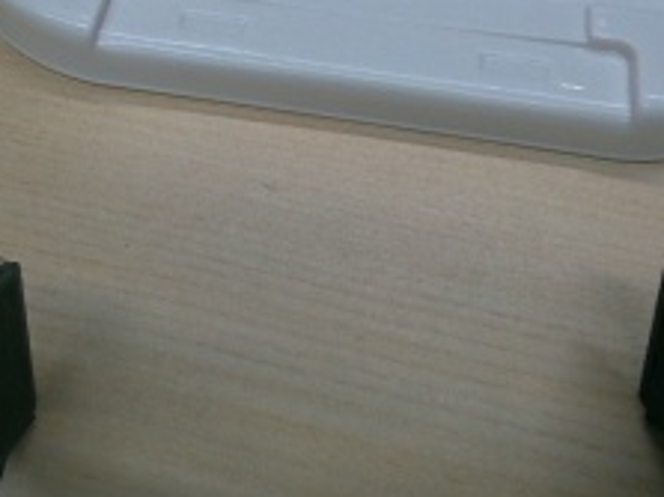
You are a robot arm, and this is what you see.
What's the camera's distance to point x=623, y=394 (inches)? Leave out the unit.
4.2
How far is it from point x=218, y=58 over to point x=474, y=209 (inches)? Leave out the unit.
2.1
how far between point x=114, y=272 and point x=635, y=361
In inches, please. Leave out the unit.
3.4
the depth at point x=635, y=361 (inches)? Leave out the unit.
4.3
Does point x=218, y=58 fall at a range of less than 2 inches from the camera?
No
